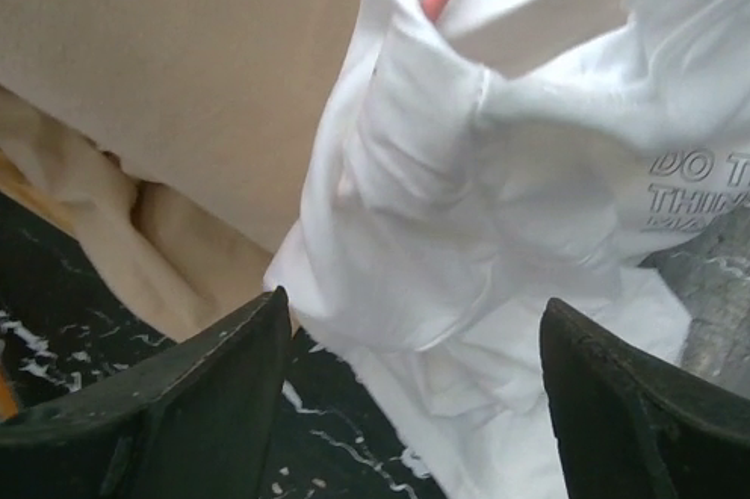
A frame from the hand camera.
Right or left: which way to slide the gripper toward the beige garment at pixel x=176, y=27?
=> left
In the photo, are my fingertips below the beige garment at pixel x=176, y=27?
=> yes
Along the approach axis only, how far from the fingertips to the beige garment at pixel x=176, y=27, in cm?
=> 5.6
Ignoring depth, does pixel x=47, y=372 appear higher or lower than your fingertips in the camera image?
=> lower
